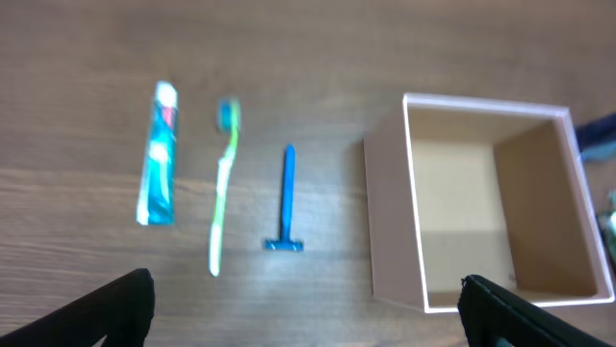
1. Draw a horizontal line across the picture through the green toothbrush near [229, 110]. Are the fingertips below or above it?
below
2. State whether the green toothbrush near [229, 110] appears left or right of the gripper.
left
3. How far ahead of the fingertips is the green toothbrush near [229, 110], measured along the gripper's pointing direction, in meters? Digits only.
0.283
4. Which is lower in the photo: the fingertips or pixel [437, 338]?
pixel [437, 338]
